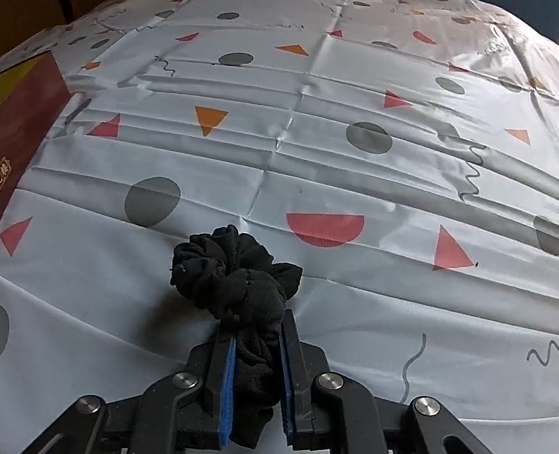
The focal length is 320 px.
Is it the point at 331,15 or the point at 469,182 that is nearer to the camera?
the point at 469,182

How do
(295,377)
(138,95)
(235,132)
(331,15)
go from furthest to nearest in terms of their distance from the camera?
(331,15) → (138,95) → (235,132) → (295,377)

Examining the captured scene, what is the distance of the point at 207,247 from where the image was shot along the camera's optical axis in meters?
0.111

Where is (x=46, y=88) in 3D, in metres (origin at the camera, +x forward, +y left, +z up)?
(0.190, 0.189, 0.118)

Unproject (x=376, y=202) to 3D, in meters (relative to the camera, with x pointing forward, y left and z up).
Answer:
(0.160, -0.051, 0.013)

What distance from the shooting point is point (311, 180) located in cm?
16.7

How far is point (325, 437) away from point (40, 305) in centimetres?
13.6

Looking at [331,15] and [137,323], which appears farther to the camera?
[331,15]

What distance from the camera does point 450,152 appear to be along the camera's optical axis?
187mm

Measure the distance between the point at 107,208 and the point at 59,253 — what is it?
0.036 m

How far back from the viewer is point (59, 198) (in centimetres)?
15.4

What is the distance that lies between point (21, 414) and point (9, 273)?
0.254ft

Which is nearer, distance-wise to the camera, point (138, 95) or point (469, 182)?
point (469, 182)

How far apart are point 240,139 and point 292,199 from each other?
5.5 cm

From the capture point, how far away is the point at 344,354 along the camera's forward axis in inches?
4.51

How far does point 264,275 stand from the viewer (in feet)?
0.353

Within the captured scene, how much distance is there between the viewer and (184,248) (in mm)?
111

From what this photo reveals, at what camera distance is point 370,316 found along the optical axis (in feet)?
0.407

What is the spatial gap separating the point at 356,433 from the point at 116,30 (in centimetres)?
50.1

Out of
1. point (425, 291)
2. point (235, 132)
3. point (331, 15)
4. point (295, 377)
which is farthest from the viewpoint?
point (331, 15)

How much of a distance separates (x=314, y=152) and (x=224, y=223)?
7.0 centimetres

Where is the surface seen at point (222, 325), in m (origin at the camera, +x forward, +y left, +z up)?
(0.099, 0.018, -0.032)

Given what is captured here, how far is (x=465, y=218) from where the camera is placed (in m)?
0.156
